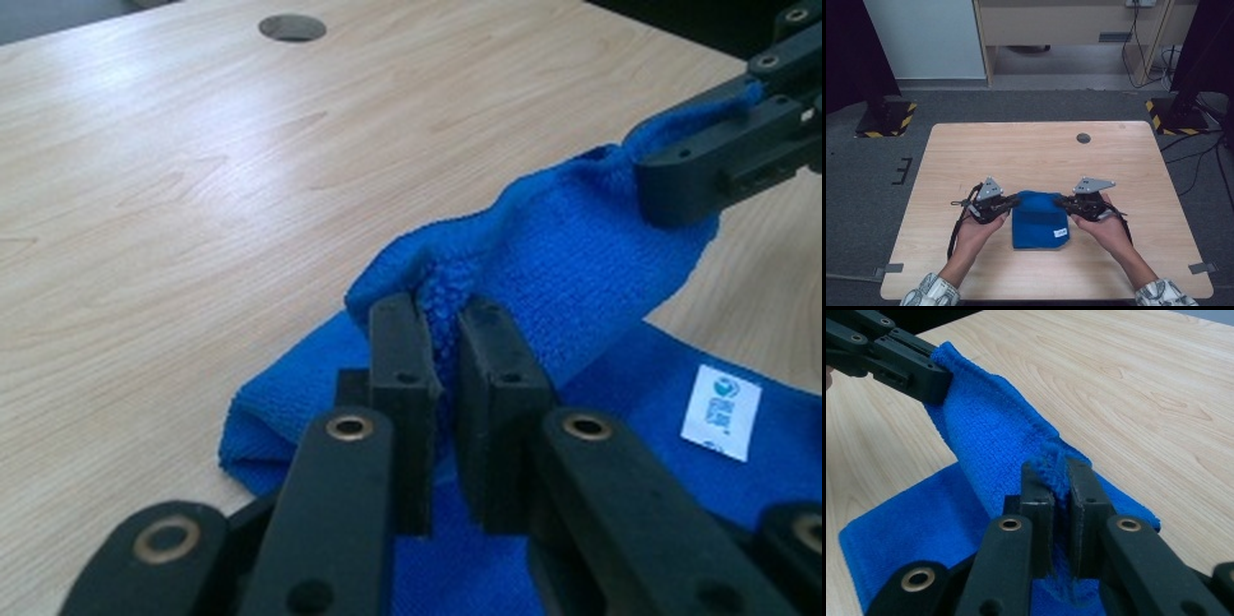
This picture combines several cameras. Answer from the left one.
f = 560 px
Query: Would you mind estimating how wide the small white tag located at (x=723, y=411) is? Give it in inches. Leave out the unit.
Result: 0.9
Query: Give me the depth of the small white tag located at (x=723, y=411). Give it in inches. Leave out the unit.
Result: 8.0
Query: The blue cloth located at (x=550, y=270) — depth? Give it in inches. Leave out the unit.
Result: 4.7
